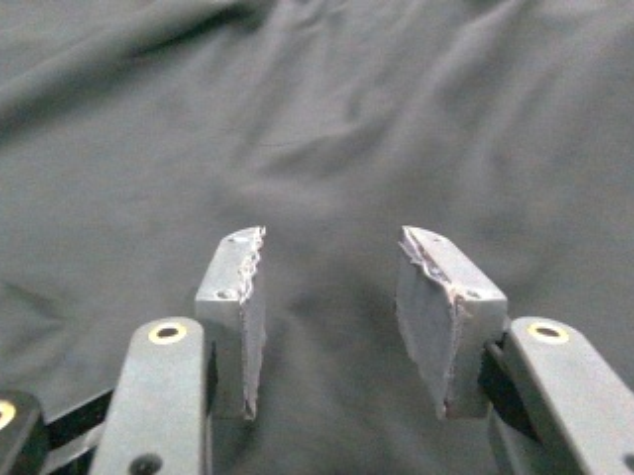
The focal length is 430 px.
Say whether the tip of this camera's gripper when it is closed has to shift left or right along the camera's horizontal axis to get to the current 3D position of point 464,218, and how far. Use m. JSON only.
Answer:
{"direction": "right", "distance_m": 0.048}

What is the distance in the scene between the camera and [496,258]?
14.3 cm

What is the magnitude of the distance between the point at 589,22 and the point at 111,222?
24.2 centimetres

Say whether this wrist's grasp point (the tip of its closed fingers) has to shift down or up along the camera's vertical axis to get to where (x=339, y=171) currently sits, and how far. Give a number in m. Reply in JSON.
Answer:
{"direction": "up", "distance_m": 0.032}

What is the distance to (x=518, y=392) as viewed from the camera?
0.216ft

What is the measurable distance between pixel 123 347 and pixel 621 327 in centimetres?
14.1

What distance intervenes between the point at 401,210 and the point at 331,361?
0.061 meters

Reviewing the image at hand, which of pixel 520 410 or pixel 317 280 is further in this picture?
pixel 317 280

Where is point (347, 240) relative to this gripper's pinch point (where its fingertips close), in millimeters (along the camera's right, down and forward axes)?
(7, -5, 37)

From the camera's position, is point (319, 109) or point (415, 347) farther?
point (319, 109)

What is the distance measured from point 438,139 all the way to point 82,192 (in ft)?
0.476

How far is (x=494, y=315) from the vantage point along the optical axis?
0.073 meters

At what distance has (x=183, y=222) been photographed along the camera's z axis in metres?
0.157

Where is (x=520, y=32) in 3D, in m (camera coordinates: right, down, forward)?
(0.100, -0.101, 0.216)

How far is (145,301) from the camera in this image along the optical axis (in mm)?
139

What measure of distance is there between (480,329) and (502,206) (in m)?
0.094

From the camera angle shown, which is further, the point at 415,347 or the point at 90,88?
the point at 90,88

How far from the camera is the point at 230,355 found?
7.5cm

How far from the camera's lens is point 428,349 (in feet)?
0.276

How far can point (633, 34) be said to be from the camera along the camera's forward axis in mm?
210

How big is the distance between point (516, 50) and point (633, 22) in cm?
6.2

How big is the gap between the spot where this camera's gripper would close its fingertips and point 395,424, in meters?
0.046

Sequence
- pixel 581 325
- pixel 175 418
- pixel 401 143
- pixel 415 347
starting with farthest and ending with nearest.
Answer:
pixel 401 143
pixel 581 325
pixel 415 347
pixel 175 418

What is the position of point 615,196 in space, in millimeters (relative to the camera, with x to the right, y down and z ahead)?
(104, -14, 155)

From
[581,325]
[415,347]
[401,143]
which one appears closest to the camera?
[415,347]

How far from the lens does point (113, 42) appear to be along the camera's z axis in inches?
9.02

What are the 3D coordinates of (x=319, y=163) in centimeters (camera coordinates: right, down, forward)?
(0.1, -2.9, 17.1)
